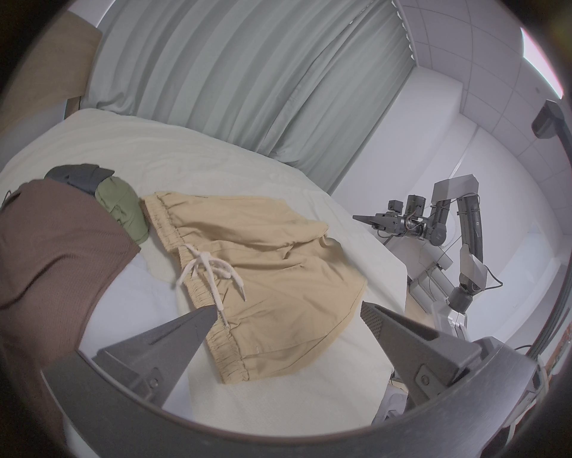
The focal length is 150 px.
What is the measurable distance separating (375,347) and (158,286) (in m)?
0.409

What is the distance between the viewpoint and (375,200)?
1.961m

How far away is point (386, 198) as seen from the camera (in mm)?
1865

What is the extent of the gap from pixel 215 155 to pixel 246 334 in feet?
2.382

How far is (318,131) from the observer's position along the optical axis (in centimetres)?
141.5

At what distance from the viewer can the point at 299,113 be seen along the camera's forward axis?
119.9 centimetres

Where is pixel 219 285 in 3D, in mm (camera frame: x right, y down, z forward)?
(-87, 74, 188)

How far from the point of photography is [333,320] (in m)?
0.257

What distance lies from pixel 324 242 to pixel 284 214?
0.506 ft

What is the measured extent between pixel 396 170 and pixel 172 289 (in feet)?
7.998

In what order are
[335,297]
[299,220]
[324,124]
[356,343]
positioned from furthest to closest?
[324,124]
[299,220]
[335,297]
[356,343]

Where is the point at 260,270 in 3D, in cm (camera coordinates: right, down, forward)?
(-4.3, 7.1, 25.8)

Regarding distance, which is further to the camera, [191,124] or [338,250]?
[191,124]

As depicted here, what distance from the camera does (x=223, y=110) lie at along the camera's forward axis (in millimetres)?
883

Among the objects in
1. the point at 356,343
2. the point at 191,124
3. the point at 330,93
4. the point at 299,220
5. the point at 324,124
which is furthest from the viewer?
the point at 324,124

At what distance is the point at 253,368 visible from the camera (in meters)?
0.133

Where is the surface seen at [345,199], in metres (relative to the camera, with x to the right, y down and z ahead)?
(0.891, -0.436, 2.187)

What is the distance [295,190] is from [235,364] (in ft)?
2.716

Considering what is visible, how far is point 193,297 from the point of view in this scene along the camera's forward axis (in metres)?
0.162

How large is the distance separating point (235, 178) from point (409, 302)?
244.2cm

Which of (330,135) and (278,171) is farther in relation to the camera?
(330,135)

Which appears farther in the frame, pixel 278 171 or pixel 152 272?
pixel 278 171

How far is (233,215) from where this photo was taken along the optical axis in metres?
0.267
